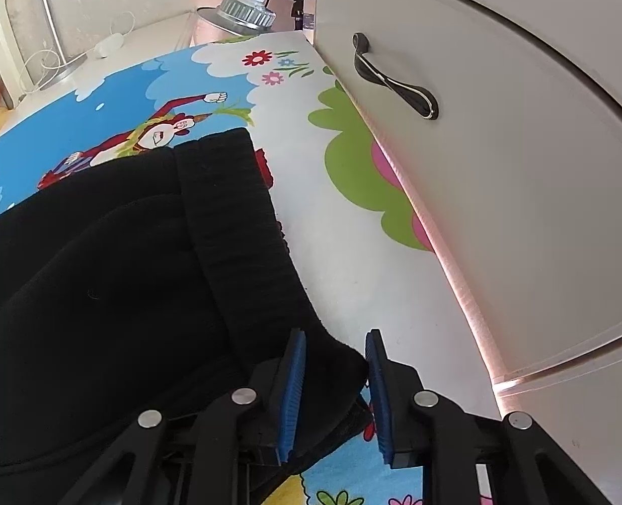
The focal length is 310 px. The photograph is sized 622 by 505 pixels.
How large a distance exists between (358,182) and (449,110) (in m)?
0.084

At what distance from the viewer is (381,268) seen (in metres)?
0.175

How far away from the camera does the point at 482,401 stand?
0.135 m

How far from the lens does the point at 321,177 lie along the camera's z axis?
21.1 cm

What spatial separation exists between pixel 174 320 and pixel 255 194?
0.076 metres

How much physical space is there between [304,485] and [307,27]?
0.579 metres

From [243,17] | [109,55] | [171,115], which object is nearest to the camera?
[171,115]

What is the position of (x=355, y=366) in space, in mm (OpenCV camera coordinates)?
(19, 49, 126)

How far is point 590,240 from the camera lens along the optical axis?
7.4cm

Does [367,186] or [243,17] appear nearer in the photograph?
[367,186]

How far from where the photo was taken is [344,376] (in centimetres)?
12.4

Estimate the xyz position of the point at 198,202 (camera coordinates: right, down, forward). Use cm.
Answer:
(-6.0, -2.7, 15.6)

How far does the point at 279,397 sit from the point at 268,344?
1.97 inches

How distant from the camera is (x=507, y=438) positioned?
54 mm

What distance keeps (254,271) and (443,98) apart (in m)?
0.132

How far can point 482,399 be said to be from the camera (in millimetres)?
135

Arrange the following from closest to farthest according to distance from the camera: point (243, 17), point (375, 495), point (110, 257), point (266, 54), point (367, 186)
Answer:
1. point (375, 495)
2. point (110, 257)
3. point (367, 186)
4. point (266, 54)
5. point (243, 17)

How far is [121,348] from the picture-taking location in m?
0.125

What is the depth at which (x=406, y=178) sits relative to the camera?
20.6 centimetres

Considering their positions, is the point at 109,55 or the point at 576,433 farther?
the point at 109,55

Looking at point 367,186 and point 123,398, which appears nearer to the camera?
point 123,398

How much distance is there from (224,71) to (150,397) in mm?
329

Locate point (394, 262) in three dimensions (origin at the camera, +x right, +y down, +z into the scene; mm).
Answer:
(49, 6, 177)
